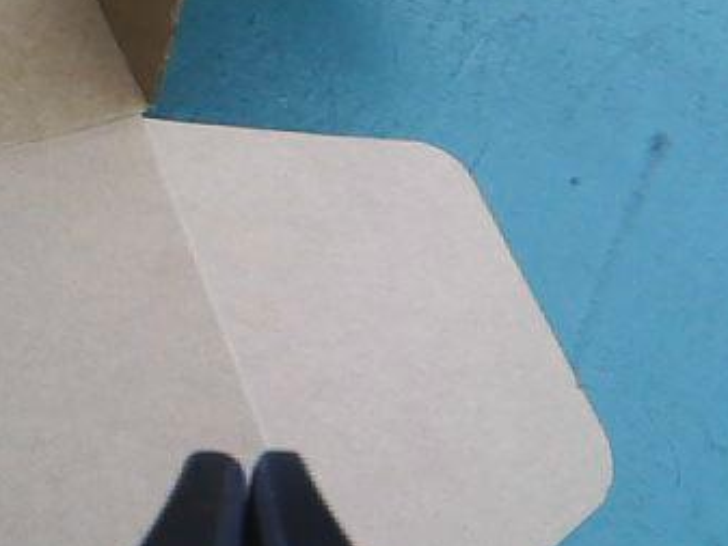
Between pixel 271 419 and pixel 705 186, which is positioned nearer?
pixel 271 419

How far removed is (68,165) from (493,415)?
15.0cm

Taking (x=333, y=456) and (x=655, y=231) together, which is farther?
(x=655, y=231)

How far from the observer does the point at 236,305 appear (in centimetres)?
31.8

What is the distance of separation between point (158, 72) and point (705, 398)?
0.639ft

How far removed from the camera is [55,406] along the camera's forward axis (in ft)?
0.940

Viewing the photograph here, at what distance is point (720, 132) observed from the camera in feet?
1.302

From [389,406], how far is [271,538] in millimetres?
216

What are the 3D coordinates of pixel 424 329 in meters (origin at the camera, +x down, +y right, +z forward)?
(0.017, 0.018, 0.329)

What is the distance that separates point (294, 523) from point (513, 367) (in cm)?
23.4

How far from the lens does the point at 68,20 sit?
1.169 ft

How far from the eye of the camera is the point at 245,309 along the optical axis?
1.043ft

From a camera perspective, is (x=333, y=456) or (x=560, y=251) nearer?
(x=333, y=456)

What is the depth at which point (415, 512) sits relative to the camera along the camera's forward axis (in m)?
0.298

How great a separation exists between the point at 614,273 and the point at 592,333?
25mm

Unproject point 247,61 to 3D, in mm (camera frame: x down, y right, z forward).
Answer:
(-74, -41, 370)

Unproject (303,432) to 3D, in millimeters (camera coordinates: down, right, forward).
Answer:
(45, -17, 302)

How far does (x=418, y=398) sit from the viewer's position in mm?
316

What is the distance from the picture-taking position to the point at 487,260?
1.140 ft

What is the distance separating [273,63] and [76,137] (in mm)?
77

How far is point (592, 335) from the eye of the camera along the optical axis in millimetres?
342
